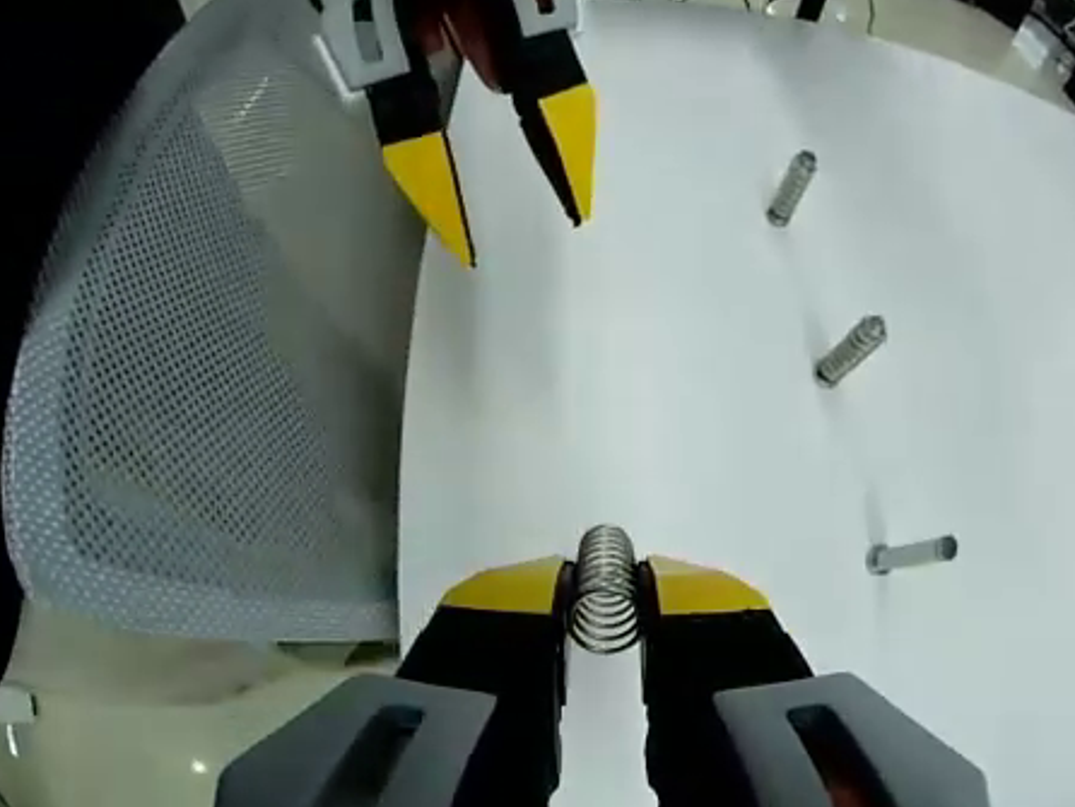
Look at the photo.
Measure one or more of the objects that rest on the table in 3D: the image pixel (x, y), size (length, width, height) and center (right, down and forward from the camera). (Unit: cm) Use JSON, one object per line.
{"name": "metal bolt", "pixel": [880, 560], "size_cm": [1.7, 1.1, 5.8], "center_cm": [16.6, 7.7, 18.5]}

